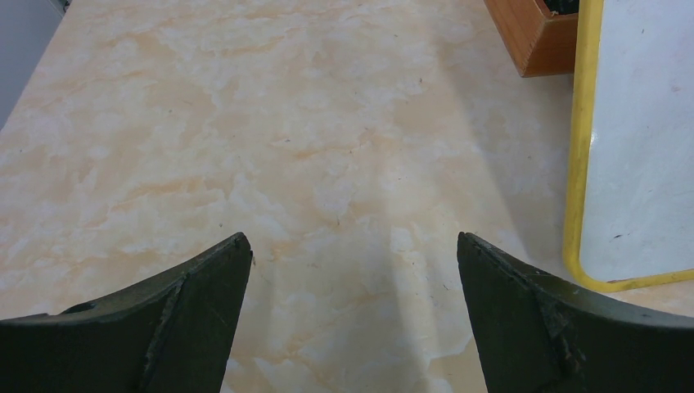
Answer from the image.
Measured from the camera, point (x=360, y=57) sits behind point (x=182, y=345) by 21.1 cm.
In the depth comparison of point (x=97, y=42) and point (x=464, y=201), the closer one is point (x=464, y=201).
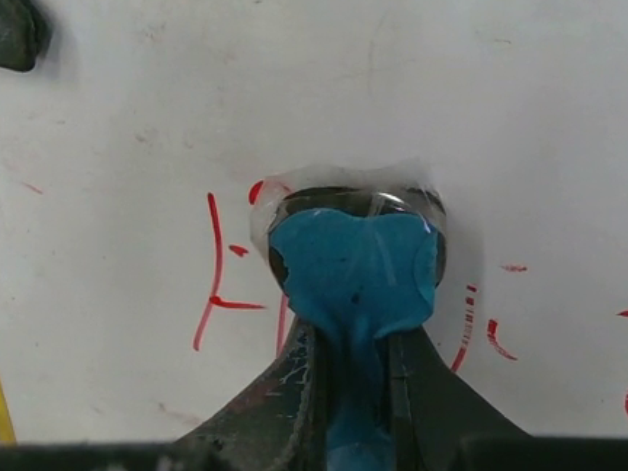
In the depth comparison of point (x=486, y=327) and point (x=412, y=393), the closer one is point (x=412, y=393).
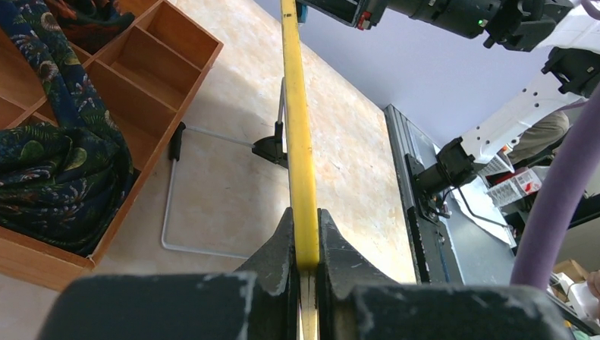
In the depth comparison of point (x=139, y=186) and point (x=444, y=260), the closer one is point (x=139, y=186).
